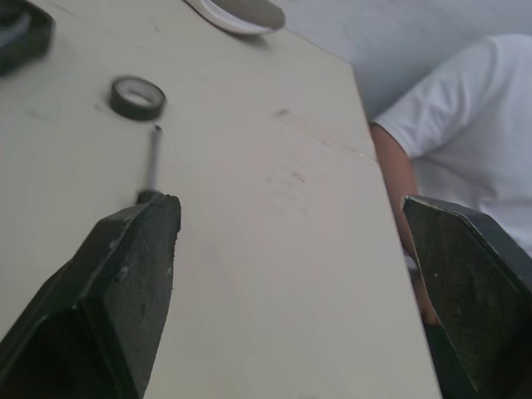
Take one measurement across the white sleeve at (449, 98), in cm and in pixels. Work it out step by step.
Actual size ≈ 12.7 cm
Endpoints: (429, 75), (469, 122)
Size in pixels = sqrt((469 - 429)^2 + (122 - 75)^2) = 62 px
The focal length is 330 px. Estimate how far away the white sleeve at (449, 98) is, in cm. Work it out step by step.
Distance from the camera = focal length * actual size / size in pixels = 330 * 12.7 / 62 = 67.6 cm
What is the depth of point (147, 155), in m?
0.257
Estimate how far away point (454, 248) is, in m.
0.073
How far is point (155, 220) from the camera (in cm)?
7.9
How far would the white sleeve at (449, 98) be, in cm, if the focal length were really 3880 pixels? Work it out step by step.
Distance from the camera = focal length * actual size / size in pixels = 3880 * 12.7 / 62 = 794.8 cm
